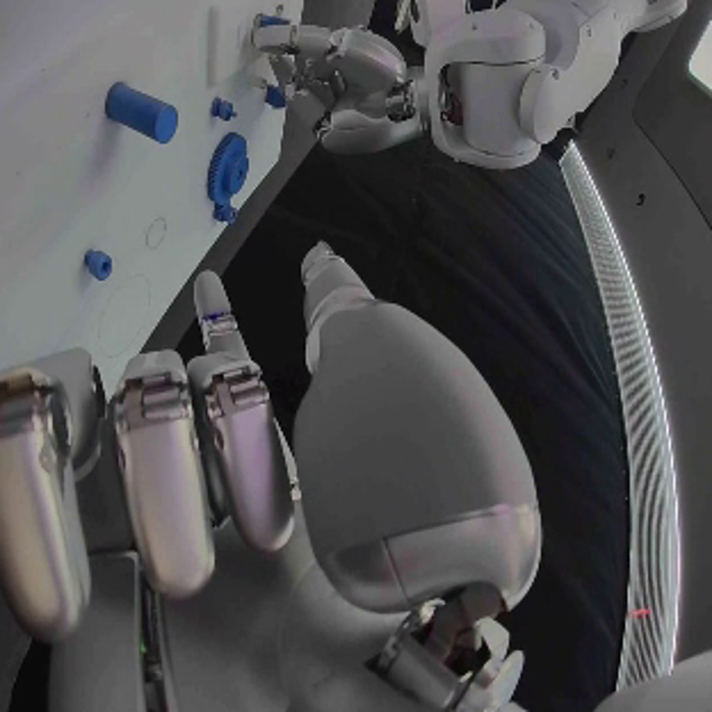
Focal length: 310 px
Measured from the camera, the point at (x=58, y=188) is 9 cm away.
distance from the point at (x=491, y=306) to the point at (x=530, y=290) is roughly 35 cm
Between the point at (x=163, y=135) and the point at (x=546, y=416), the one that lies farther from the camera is the point at (x=546, y=416).
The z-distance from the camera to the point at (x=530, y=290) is 132 cm.
